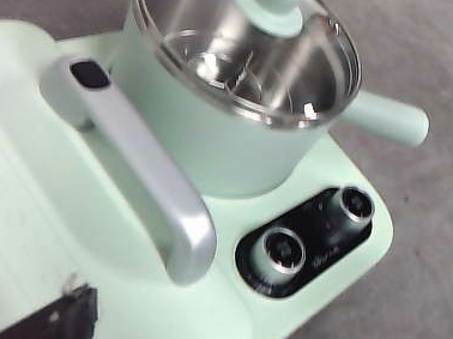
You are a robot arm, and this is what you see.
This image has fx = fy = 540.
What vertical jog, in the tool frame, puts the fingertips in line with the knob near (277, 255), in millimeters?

down by 103

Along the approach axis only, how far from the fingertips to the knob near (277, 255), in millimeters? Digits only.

203

